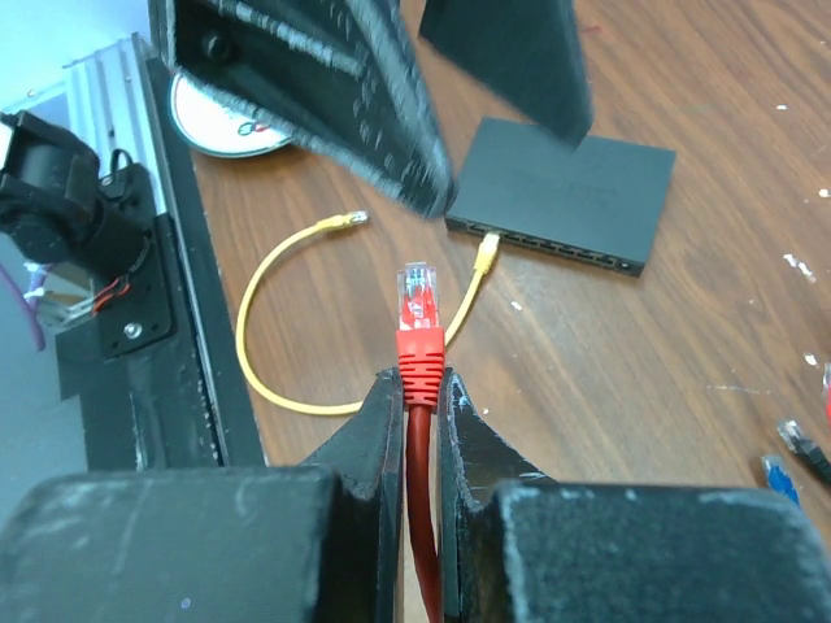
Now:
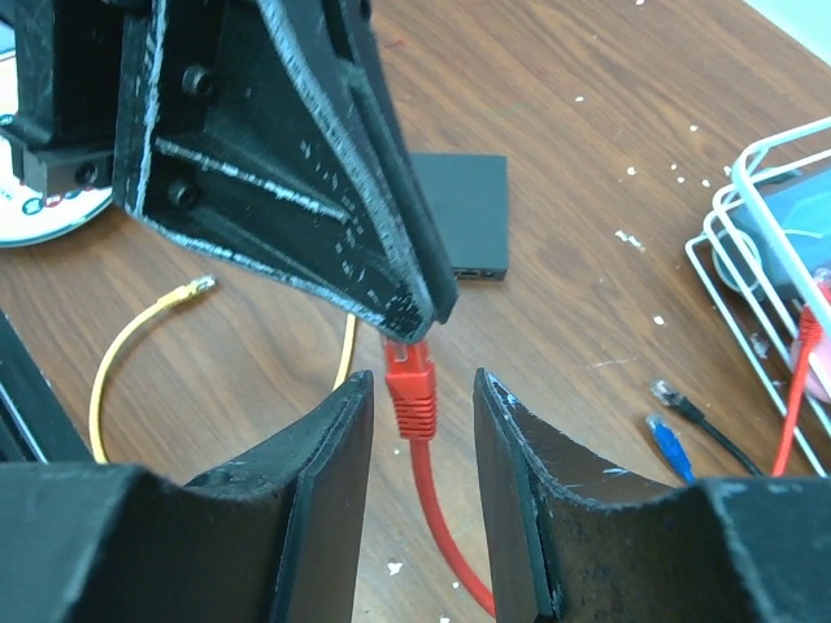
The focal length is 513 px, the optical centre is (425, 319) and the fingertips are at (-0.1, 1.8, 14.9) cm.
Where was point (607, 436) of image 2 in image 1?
[709, 462]
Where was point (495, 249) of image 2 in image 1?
[637, 241]
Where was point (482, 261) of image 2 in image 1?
[620, 250]
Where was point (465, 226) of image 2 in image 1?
[612, 213]
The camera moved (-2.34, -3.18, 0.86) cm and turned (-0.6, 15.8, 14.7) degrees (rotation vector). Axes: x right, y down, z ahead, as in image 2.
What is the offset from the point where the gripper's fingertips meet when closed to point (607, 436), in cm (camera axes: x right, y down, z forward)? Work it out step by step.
Same point in image 1: (709, 462)
Lens distortion: small
Corrected for the turn = (709, 462) rotated by (0.6, -15.8, -14.7) degrees = (568, 390)
Shift in y = 390 − 436 = -46 px
Pixels from centre = 390 − 319 = 71 px
Depth = (focal length × move down − pixels from centre × move ahead) / shift = (513 × (-3.18) − 71 × 0.86) / (-46) = (-1631.34 − 61.06) / (-46) = -1692.4 / (-46) = 36.8 cm
Right of the camera ≈ 13.1 cm
Down from the camera ≈ 8.5 cm
From the fingertips = (right, down, depth) − fingertips = (13.1, 8.5, 36.8) − (-0.1, 1.8, 14.9) = (13.2, 6.7, 21.9) cm
Is that point where the fingertips would close? no
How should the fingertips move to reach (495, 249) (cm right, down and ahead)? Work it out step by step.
Same point in image 1: (637, 241)
Lens distortion: small
Corrected for the turn = (637, 241) rotated by (0.6, -15.8, -14.7) degrees = (461, 210)
Shift in y = 210 − 249 = -39 px
Pixels from centre = 210 − 319 = -109 px
Depth = (focal length × move down − pixels from centre × move ahead) / shift = (513 × (-3.18) − (-109) × 0.86) / (-39) = (-1631.34 − (-93.74)) / (-39) = -1537.6 / (-39) = 39.4 cm
Right of the camera = (x − centre x) × depth / focal length = (495 − 425) × 39.4 / 513 = 5.4 cm
Down from the camera = (y − centre y) × depth / focal length = (249 − 319) × 39.4 / 513 = -5.4 cm
From the fingertips = (right, down, depth) − fingertips = (5.4, -5.4, 39.4) − (-0.1, 1.8, 14.9) = (5.5, -7.2, 24.5) cm
Is that point where the fingertips would close? no
